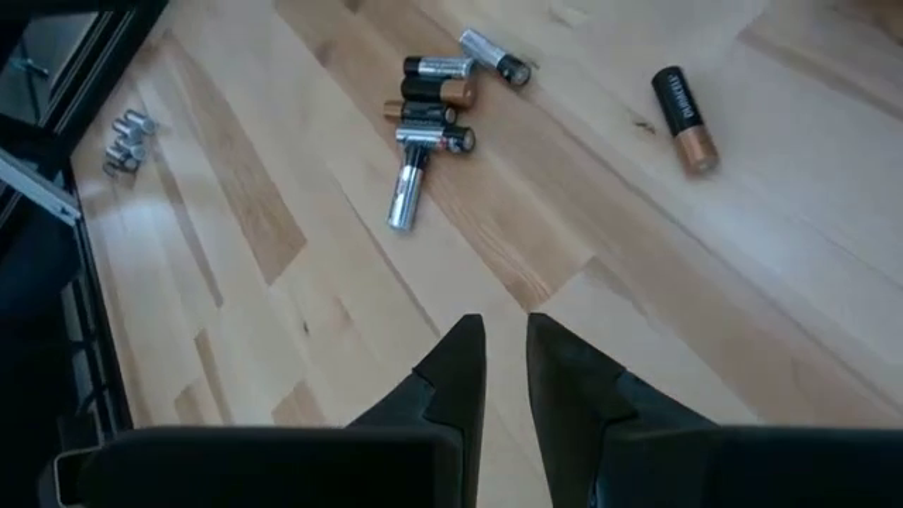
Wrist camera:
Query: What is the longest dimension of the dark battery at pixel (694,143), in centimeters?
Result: 5.0 centimeters.
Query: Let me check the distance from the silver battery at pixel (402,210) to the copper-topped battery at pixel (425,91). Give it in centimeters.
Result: 7.4 centimeters.
